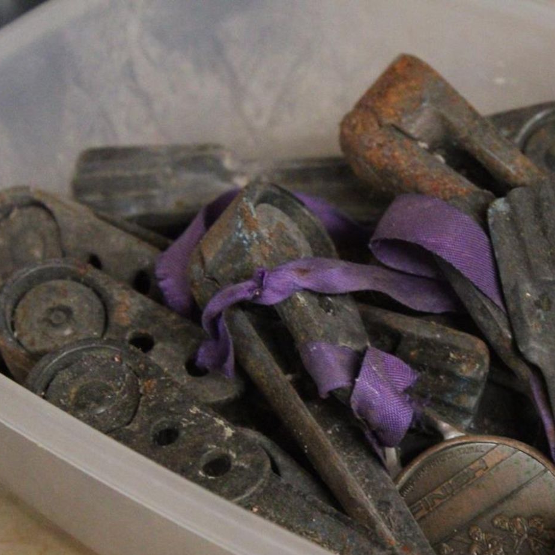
Query: What depth would a depth sensor at the camera report for the engraved medallion located at (494, 507)?
(a) 697 millimeters
(b) 381 millimeters
Result: (b)
Query: What is the depth value of pixel (327, 351)?
(a) 380 millimeters
(b) 659 millimeters
Result: (a)
Query: Which would the camera see as farther away: pixel (435, 393) or pixel (162, 27)?
(a) pixel (162, 27)
(b) pixel (435, 393)
Result: (a)
